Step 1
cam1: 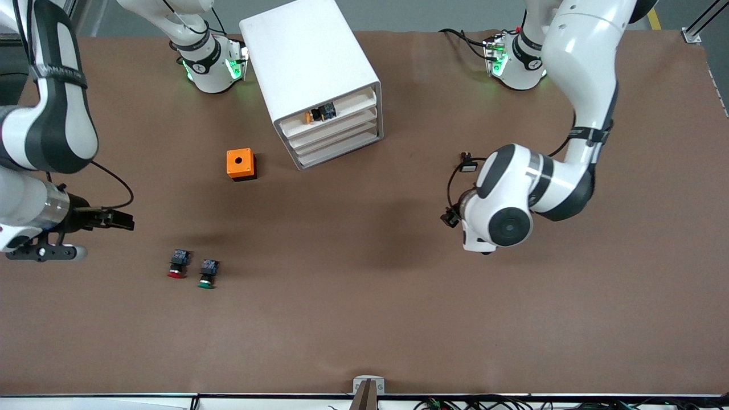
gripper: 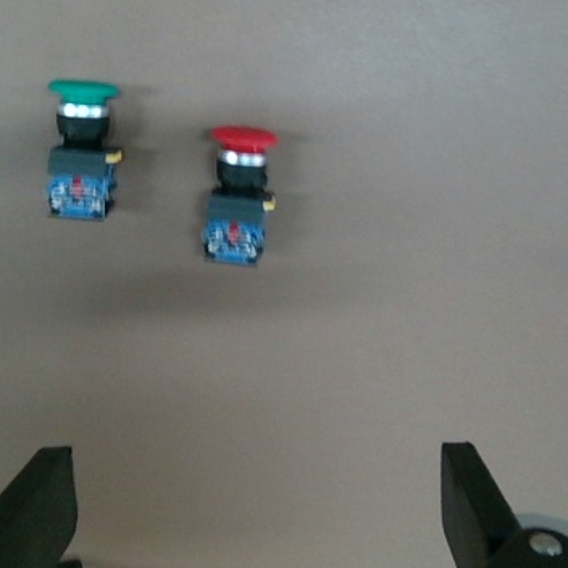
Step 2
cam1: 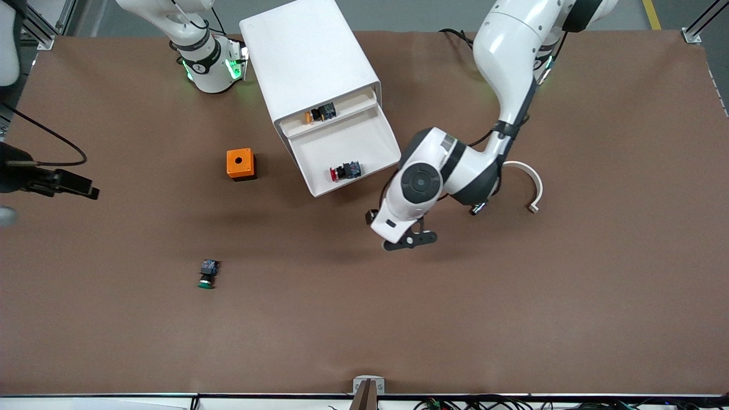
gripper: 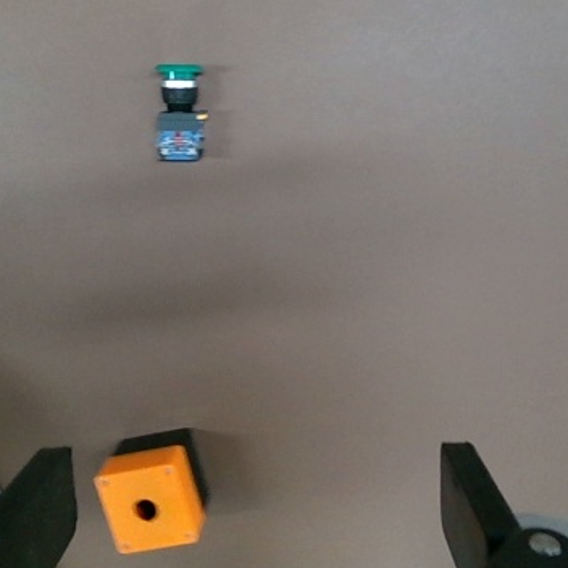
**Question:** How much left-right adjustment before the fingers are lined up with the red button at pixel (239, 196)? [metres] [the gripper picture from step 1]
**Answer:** 0.022 m left.

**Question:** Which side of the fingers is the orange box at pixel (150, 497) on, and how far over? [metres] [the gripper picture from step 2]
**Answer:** Around 0.115 m left.

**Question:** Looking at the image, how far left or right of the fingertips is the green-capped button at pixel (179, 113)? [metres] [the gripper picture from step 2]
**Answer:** My estimate is 0.083 m left.

